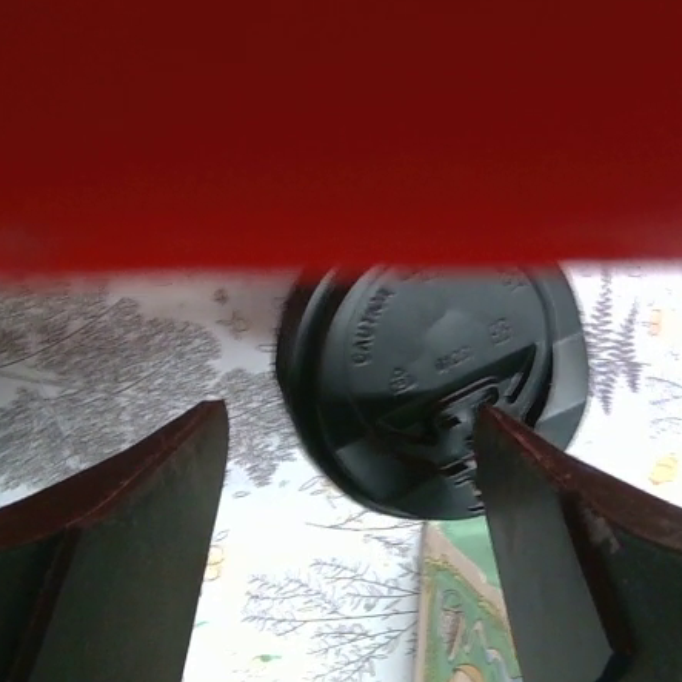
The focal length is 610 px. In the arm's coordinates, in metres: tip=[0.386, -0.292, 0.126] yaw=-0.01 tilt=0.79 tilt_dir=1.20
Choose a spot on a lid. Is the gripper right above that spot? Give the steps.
Lid: at (391, 356)
Spot straight below the gripper: (352, 412)
Error right in the image ≈ 0.011 m
Error up in the image ≈ 0.013 m
Image right, in the arm's axes = (cos(yaw), sin(yaw)) = (cos(-0.01), sin(-0.01)) = (1.000, -0.010)
Image up, in the arm's axes = (-sin(yaw), cos(yaw)) = (0.010, 1.000)
Move = error right × image right + error up × image up = 0.011 × (1.000, -0.010) + 0.013 × (0.010, 1.000) = (0.011, 0.013) m
Goal = tip + move = (0.386, -0.292) + (0.011, 0.013) = (0.397, -0.279) m
Length of the move = √(0.011² + 0.013²) = 0.017 m
Lined up (within 0.02 m)? 0.017 < 0.02, so yes
